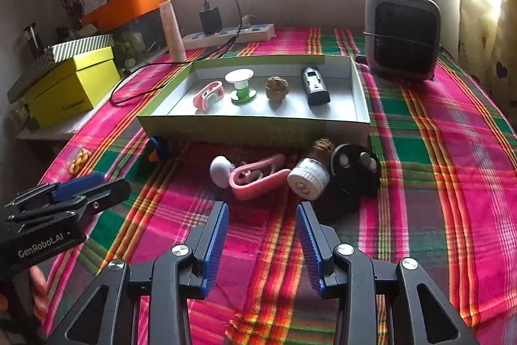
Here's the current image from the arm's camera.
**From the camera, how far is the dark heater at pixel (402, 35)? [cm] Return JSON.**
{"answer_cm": 22.8}

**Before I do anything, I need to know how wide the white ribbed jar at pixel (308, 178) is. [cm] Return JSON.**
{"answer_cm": 2.7}

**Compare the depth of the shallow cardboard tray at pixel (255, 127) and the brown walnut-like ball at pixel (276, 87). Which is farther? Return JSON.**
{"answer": "brown walnut-like ball"}

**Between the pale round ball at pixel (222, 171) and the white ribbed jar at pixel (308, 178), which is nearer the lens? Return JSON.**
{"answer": "white ribbed jar"}

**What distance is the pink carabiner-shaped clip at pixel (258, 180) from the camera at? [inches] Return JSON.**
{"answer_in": 6.4}

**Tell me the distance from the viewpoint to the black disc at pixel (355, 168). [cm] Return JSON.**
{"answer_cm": 15.7}

